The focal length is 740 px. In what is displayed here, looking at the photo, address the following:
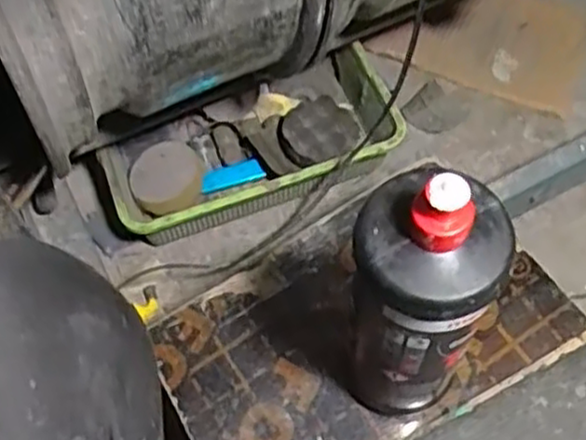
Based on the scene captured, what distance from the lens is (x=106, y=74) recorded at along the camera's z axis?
20.39 inches

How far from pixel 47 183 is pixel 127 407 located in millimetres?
466

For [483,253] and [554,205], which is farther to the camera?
[554,205]

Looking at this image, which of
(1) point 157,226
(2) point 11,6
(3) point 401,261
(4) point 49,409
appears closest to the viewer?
(4) point 49,409

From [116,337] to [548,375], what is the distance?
0.384 meters

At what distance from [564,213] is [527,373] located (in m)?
0.314

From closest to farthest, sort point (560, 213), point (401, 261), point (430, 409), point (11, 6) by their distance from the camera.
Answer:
point (401, 261) → point (11, 6) → point (430, 409) → point (560, 213)

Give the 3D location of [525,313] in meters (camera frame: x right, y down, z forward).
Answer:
(0.188, 0.075, 0.600)

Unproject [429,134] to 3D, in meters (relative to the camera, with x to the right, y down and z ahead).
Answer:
(0.162, -0.101, 0.880)

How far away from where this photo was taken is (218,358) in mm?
589

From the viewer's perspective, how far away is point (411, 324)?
0.390 meters

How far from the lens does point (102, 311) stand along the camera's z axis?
0.973 ft

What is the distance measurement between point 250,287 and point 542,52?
0.552m

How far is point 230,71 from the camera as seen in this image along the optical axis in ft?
2.029

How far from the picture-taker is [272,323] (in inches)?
23.95

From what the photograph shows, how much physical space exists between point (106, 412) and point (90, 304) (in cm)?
4.3

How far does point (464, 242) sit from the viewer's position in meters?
0.368

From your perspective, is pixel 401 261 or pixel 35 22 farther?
pixel 35 22

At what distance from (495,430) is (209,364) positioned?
222 millimetres

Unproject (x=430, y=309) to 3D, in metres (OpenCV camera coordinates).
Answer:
(0.068, 0.045, 0.368)

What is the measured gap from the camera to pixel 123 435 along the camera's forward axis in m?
0.294

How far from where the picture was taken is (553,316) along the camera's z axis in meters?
0.597

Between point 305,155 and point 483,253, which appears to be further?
point 305,155
